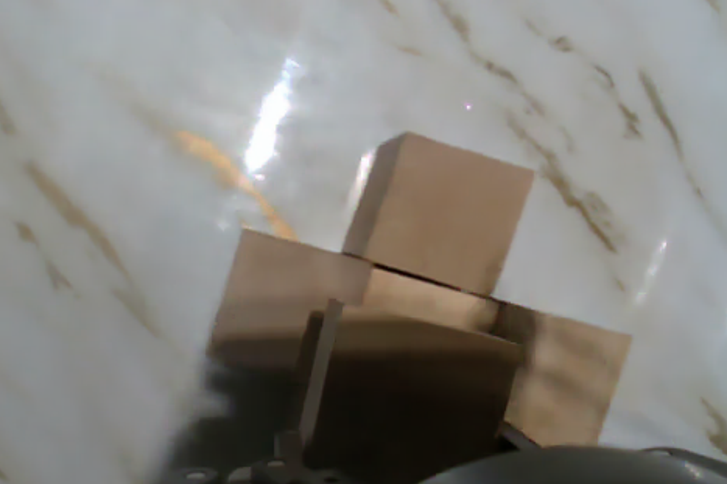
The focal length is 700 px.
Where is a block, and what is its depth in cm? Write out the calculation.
Position in the image: (433, 227)
Endpoints: (418, 275), (458, 147)
Size in pixels = √((458 - 418)² + (275 - 147)²) = 134 px
Real size ≈ 5.6 cm
Depth = focal length × real size / size in pixels = 700 × 5.6 / 134 = 29.3 cm
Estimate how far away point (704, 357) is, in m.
0.368
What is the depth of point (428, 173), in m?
0.295
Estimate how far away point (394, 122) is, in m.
0.355
